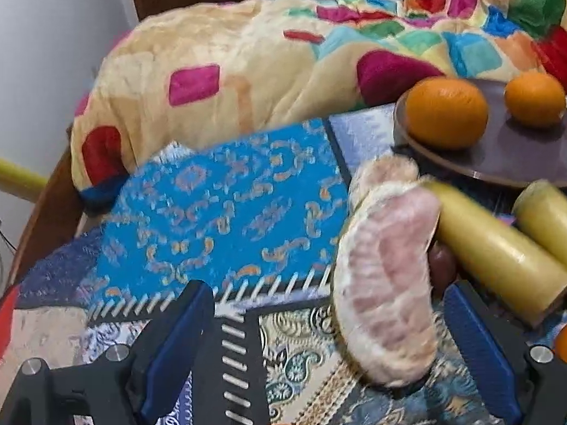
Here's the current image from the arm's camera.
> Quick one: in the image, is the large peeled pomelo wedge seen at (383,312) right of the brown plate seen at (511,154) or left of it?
left
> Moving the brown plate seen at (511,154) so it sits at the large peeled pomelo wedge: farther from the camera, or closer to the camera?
closer
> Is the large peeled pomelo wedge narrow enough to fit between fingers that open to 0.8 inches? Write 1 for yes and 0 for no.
0
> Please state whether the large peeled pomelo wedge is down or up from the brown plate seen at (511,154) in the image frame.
down
